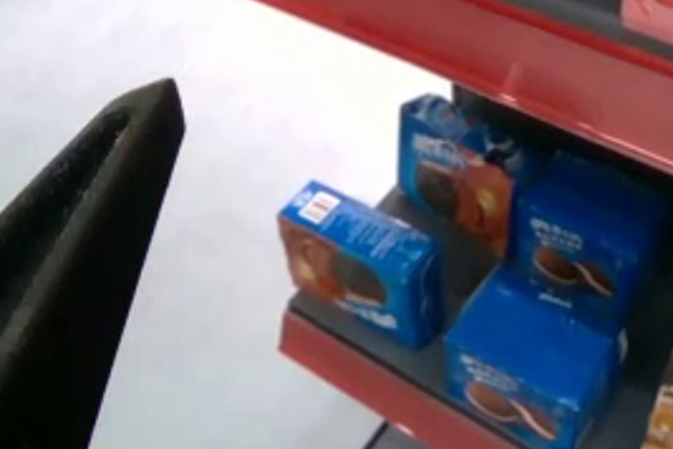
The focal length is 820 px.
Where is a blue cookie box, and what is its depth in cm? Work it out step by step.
Position in the image: (371, 238)
Edges: (281, 216), (439, 302)
Span in pixels = sqrt((439 - 281)^2 + (302 - 216)^2) = 180 px
Actual span: about 14.1 cm
Distance = focal length * actual span / span in pixels = 820 * 14.1 / 180 = 64.2 cm
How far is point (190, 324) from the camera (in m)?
1.271
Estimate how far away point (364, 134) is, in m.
1.526
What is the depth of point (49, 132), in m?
1.510
